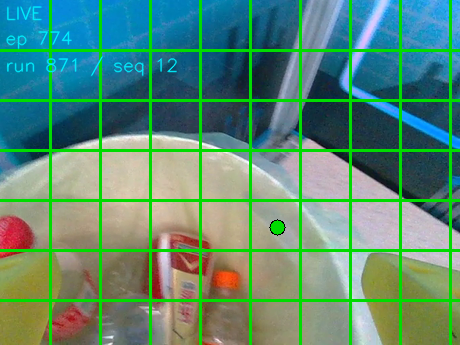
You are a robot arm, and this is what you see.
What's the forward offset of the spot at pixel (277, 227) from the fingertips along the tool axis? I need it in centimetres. about 13.2 centimetres
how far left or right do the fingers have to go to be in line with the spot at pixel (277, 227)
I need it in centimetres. 5.5 centimetres to the right
